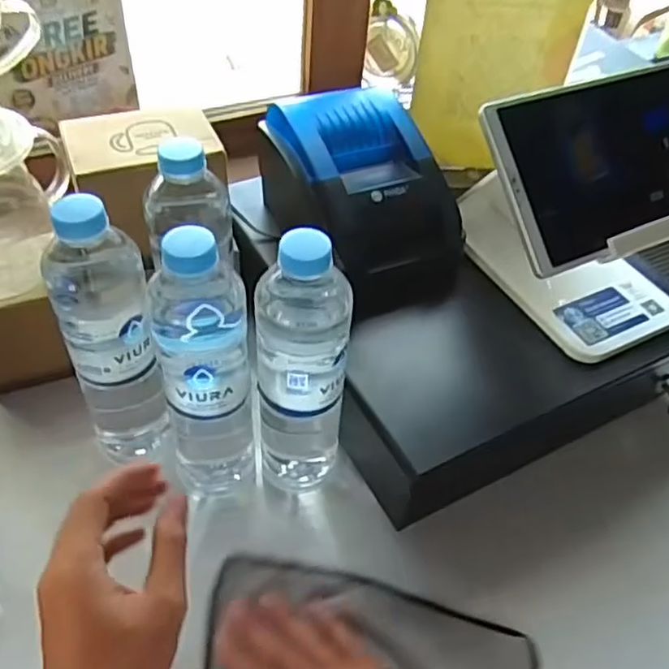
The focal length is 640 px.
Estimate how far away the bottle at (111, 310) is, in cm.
44.7
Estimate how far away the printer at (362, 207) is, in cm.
56.2
